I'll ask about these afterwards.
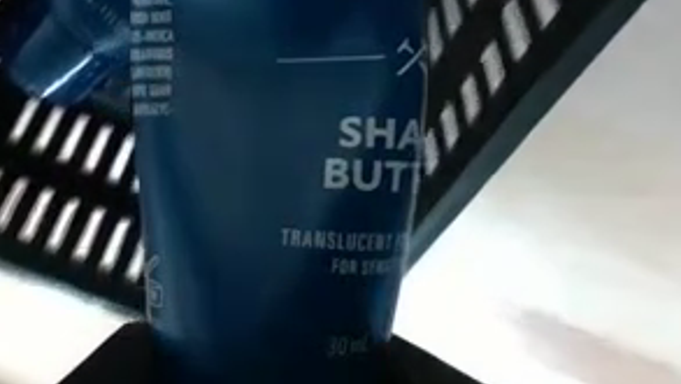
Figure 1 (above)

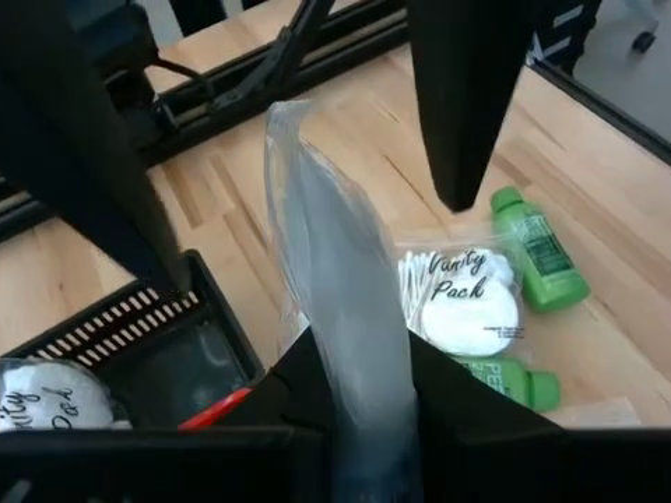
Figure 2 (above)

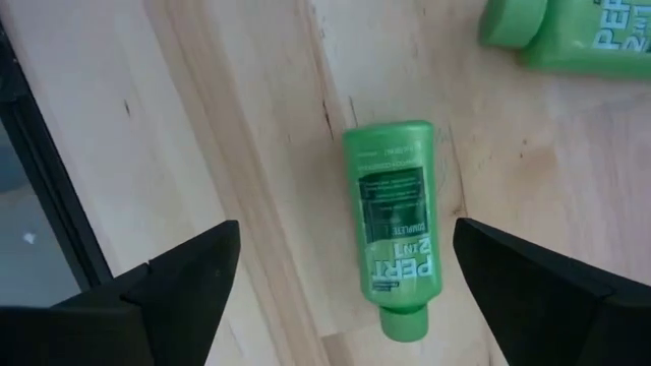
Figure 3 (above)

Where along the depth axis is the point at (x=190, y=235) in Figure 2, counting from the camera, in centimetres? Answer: Roughly 38.9 centimetres
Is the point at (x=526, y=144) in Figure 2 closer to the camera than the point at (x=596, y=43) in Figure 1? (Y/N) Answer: N
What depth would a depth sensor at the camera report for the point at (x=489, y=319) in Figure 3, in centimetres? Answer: Roughly 9.1 centimetres
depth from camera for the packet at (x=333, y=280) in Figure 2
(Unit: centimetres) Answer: Roughly 8.2 centimetres
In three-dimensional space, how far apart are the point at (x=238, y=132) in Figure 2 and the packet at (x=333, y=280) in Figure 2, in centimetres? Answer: Roughly 40.1 centimetres
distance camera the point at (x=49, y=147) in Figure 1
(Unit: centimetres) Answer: Roughly 18.2 centimetres
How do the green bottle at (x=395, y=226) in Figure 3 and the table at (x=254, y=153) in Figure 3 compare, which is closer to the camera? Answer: The green bottle
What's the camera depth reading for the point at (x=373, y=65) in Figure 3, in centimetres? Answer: Roughly 14.9 centimetres
